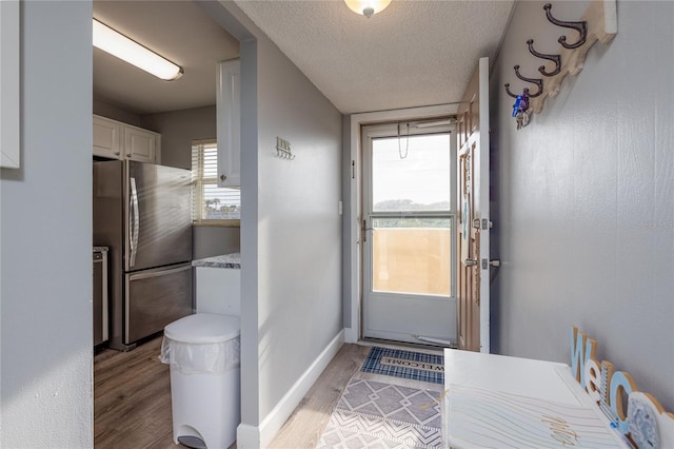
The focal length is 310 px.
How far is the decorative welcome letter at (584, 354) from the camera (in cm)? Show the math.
Endpoints: (583, 331), (583, 387)
Real span ≈ 13.3 cm
Apparent span = 387 - 331 = 56 px
Distance from the camera = focal length × real span / apparent span = 310 × 13.3 / 56 = 73.6 cm
